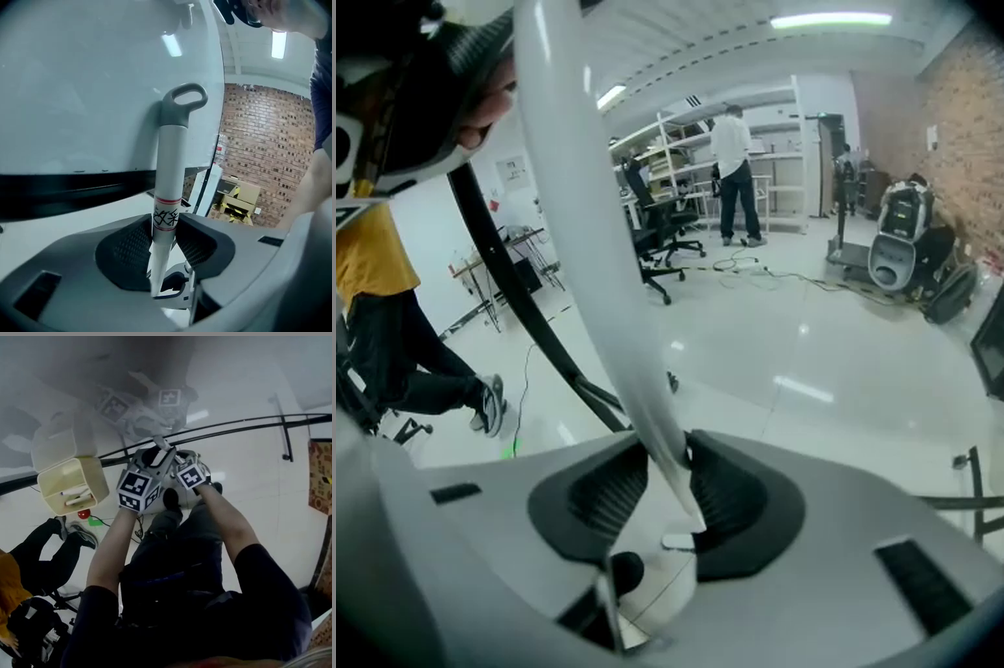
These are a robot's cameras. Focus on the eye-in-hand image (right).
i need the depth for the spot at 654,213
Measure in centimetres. 129.7 centimetres
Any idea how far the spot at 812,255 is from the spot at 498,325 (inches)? 133.8 inches
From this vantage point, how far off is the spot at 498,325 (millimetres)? 1869 millimetres
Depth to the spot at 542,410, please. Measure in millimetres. 835 millimetres
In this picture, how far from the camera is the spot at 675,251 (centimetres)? 222.8 centimetres
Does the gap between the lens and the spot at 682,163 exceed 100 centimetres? yes
